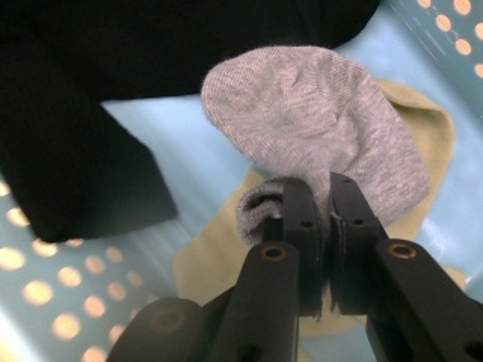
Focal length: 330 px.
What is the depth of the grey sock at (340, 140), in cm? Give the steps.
Actual span ≈ 9.0 cm
Edges: (236, 58), (418, 202)
Span in the image = sqrt((418 - 236)^2 + (202 - 58)^2) = 232 px
Distance from the camera = focal length * actual span / span in the image = 330 * 9.0 / 232 = 12.8 cm
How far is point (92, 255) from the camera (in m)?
0.142
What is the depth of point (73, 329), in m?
0.112
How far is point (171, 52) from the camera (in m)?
0.170
